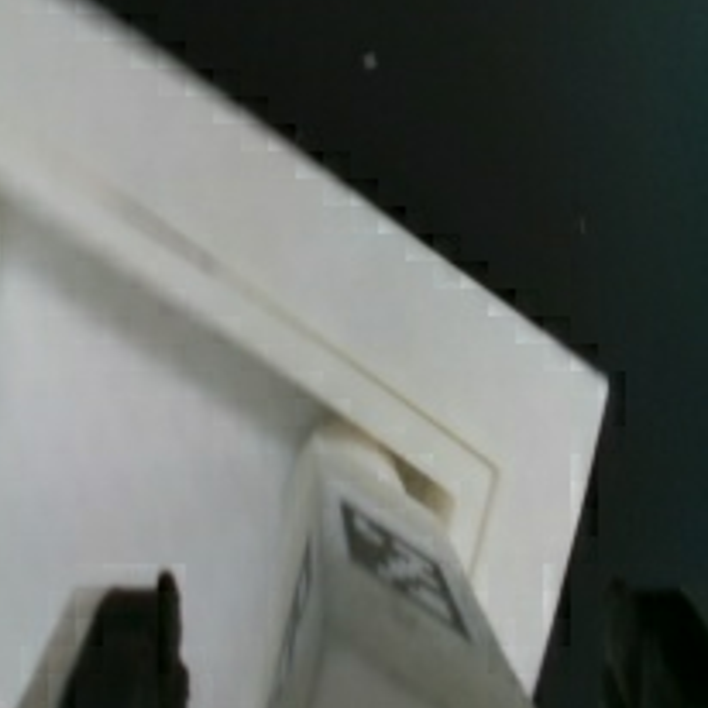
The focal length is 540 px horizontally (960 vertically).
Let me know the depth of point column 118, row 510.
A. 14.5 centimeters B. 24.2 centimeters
A. 14.5 centimeters
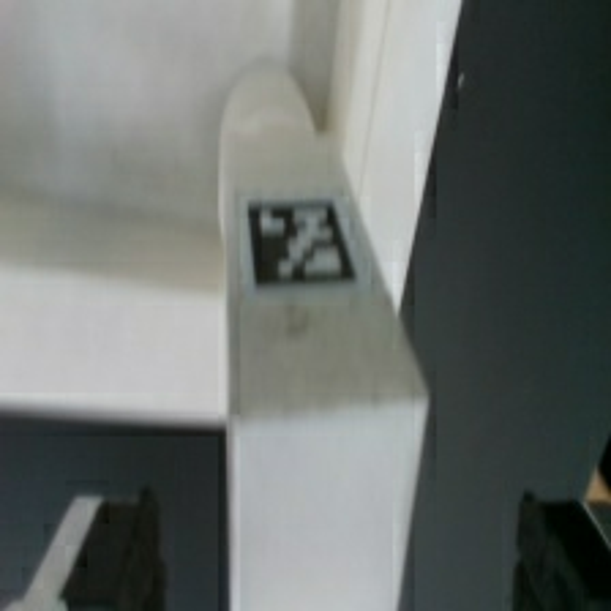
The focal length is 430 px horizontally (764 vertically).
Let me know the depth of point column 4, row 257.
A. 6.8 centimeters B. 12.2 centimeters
B. 12.2 centimeters
